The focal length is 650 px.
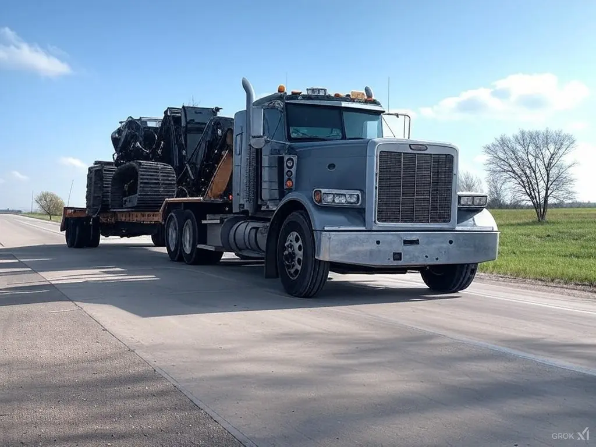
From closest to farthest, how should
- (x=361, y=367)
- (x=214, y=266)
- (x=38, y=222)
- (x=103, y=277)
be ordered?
1. (x=361, y=367)
2. (x=103, y=277)
3. (x=214, y=266)
4. (x=38, y=222)

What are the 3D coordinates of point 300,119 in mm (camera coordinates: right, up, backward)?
(42, 1684, -10508)

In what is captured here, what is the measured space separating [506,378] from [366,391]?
1.14 meters

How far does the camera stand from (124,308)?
8133mm

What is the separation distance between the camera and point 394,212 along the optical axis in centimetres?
877

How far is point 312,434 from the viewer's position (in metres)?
3.74

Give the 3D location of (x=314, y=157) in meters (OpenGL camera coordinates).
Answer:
(0.24, 0.99, -9.70)

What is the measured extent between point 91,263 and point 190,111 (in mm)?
4529

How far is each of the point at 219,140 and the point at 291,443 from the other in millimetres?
11768

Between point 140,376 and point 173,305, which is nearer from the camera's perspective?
point 140,376

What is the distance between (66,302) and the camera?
8680mm

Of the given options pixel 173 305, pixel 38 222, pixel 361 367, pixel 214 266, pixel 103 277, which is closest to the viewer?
pixel 361 367

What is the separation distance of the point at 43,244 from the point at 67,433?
21139mm

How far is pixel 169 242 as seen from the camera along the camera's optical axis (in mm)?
15320

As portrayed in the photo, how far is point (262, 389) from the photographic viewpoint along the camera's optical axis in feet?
15.2

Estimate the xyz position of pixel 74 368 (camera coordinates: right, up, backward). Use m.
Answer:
(-1.80, -1.17, -5.21)

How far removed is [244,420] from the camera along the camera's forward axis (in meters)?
3.99

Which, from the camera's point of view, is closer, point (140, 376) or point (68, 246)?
point (140, 376)

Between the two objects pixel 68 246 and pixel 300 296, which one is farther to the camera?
pixel 68 246

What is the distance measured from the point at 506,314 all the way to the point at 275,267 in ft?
11.7

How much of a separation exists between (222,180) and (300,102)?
361cm

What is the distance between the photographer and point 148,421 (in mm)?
3957

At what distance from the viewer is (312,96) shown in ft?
35.0
